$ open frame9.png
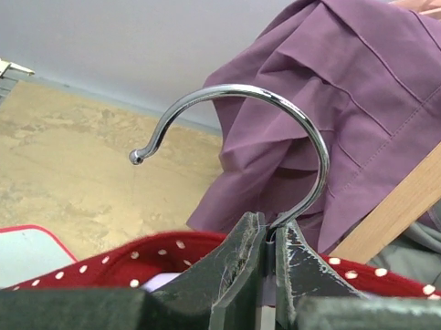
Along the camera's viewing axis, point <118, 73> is 761 mm out.
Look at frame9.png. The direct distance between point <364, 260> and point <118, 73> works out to 616 mm.
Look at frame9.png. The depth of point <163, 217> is 640 mm.
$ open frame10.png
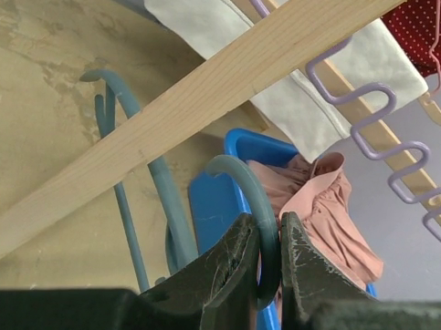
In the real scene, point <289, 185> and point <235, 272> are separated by 513 mm, point to point.
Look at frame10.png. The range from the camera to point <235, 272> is 90 mm.
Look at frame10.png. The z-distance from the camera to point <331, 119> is 483 mm.
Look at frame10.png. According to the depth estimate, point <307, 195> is 551 mm from the camera.
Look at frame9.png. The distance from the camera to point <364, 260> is 271 mm.
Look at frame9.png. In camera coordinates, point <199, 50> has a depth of 706 mm.
